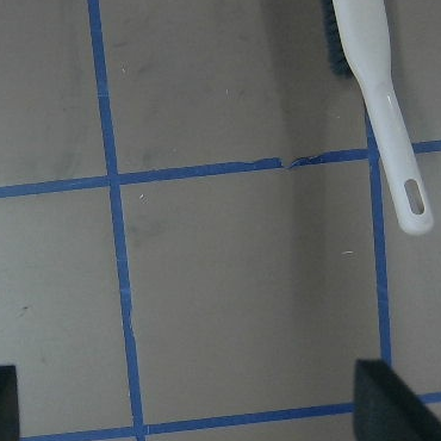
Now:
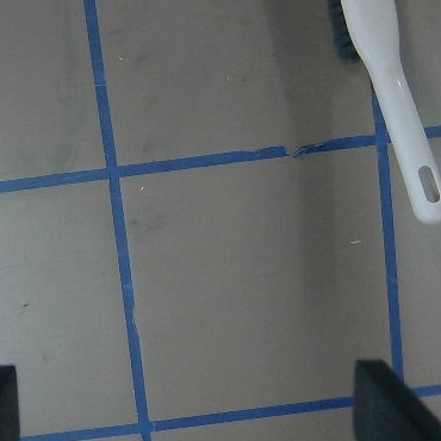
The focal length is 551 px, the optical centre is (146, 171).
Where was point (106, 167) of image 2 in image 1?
[107, 175]
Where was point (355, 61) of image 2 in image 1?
[349, 77]
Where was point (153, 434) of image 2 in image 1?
[147, 437]
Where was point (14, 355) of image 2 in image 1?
[14, 356]
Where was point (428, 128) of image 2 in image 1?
[416, 143]
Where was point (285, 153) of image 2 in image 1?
[280, 164]
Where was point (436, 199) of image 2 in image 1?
[421, 212]
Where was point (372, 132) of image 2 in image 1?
[364, 146]
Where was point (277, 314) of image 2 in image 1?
[270, 320]
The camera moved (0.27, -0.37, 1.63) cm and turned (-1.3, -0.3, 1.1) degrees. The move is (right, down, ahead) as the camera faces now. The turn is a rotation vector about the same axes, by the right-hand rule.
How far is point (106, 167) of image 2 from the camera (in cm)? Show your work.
Match in image 1: (107, 175)
Lens distortion: small
With the camera's turn undone = (107, 175) rotated by (1.3, 0.3, -1.1) degrees = (110, 163)
Parallax in x = 110 - 106 = 4 px, too small to triangulate
Depth: about 48.7 cm
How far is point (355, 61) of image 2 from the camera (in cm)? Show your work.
Match in image 1: (349, 77)
Lens distortion: small
With the camera's turn undone = (349, 77) rotated by (1.3, 0.3, -1.1) degrees = (351, 60)
Parallax in x = 351 - 355 = -4 px, too small to triangulate
Depth: about 48.0 cm
